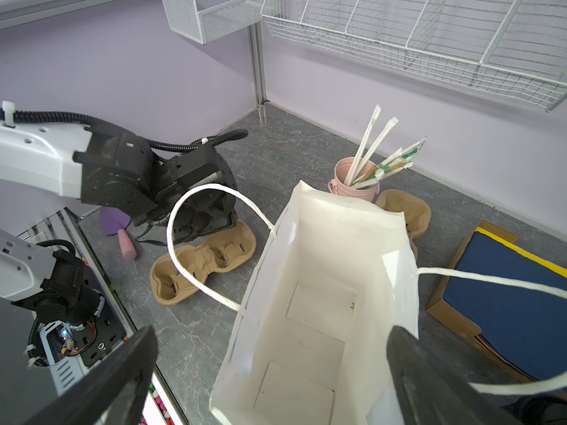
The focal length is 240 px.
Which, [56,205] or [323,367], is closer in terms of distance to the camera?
[323,367]

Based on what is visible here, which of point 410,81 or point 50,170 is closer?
point 50,170

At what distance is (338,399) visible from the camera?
0.373 meters

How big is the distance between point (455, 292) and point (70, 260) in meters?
0.648

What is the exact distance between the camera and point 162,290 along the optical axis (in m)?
0.447

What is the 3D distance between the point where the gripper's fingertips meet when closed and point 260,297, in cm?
13.4

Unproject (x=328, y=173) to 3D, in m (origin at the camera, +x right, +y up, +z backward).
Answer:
(0.123, 0.103, -0.667)

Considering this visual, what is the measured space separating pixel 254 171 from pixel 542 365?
2.081 ft

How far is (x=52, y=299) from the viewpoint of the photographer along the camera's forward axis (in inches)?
13.69

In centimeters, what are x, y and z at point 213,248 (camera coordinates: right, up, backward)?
(-15.6, -7.3, -52.6)

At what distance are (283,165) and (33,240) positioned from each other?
0.667m

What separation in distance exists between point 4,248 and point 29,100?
14.07 inches

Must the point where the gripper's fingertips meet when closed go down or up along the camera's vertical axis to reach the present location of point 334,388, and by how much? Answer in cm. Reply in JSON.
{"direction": "down", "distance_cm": 21.0}

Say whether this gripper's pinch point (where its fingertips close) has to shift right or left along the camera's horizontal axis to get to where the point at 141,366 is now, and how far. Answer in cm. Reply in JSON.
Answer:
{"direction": "left", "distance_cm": 4.5}

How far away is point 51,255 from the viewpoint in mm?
347

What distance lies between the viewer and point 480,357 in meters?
0.408

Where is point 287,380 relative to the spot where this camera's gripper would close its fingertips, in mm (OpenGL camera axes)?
(12, -205, -297)

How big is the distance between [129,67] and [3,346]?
0.612 meters

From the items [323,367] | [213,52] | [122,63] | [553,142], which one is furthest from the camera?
[213,52]

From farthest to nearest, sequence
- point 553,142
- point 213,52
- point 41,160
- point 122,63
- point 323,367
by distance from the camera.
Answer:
point 213,52 → point 122,63 → point 553,142 → point 323,367 → point 41,160

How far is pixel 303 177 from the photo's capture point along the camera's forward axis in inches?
25.96

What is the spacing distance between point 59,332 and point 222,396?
484 millimetres

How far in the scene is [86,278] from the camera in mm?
494

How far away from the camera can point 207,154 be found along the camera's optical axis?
291mm

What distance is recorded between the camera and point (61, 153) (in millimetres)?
215

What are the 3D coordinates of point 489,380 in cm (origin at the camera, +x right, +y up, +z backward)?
(31.3, -24.1, -39.1)

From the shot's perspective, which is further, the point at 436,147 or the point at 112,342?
the point at 436,147
